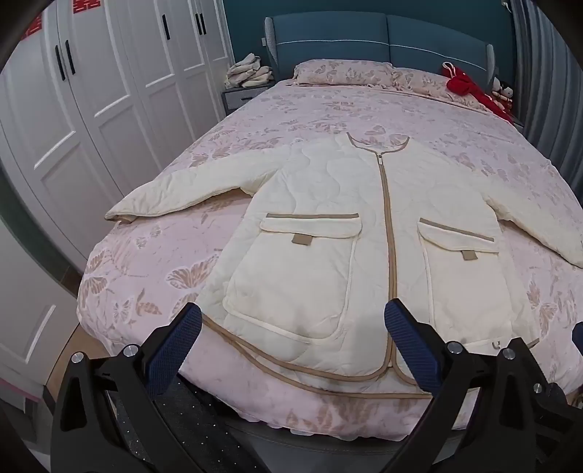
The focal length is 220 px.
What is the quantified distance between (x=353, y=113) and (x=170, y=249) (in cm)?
80.2

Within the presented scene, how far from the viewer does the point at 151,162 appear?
3.703ft

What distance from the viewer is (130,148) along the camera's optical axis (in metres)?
0.95

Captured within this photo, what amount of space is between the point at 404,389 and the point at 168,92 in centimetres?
171.5

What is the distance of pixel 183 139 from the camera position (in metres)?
1.35

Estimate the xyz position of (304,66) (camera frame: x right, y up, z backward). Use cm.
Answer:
(9.2, 116.9, -121.4)

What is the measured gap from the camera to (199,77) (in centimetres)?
131.4

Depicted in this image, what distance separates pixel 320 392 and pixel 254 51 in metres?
2.35

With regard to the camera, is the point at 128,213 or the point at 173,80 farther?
the point at 173,80

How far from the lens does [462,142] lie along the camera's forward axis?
580mm

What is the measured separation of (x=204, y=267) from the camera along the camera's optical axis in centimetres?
34.6

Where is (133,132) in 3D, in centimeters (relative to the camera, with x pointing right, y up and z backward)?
(-89.2, 58.7, -94.1)

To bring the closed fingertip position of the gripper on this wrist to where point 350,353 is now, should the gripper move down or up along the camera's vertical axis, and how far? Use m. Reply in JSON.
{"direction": "down", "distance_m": 0.096}

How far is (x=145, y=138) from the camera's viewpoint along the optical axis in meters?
1.03

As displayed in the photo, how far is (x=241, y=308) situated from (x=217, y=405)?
0.510 feet

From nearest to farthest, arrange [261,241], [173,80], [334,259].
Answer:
[334,259]
[261,241]
[173,80]

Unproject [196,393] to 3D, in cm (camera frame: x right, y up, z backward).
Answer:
(-13.1, -21.8, -23.4)

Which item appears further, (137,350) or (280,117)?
(280,117)

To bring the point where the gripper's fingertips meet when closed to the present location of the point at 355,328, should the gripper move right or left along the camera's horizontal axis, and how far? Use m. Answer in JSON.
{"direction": "right", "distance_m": 0.075}

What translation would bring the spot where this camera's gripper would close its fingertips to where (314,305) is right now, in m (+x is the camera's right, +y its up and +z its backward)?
(0.028, -0.048, -0.130)

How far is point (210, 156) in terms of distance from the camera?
0.62 meters

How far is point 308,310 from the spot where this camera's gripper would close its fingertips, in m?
0.14

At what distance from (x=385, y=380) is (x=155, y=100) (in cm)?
160.0

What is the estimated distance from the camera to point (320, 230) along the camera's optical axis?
1.135ft

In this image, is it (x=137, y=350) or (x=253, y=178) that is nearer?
(x=137, y=350)

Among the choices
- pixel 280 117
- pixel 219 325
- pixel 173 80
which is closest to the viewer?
pixel 219 325

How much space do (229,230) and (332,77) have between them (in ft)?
4.29
